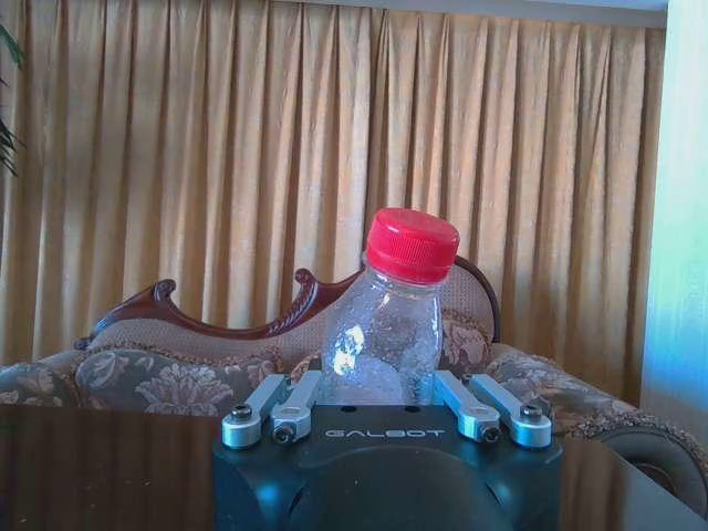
(1) Please give distance of the surface at x=178, y=159 from the surface at x=634, y=486. Answer in metres. Reply in plain English.
Solution: 2.32 m or so.
(2) Between the surface at x=481, y=220 and the surface at x=488, y=291, how far is it in metres? Reply in plain English.
Solution: 0.69 m or so.
(3) Estimate the distance that separates the surface at x=660, y=24 and the surface at x=379, y=48. Answer in metres. Reply in plain English.
Solution: I'd say 1.48 m.
(4) From the camera's point of view, is the surface at x=481, y=220 or the surface at x=488, y=291 farther away? Reply in plain English.
Solution: The surface at x=481, y=220 is the farther one.
(5) does the camera sit more than 0.8 m from the surface at x=634, y=486
Solution: no
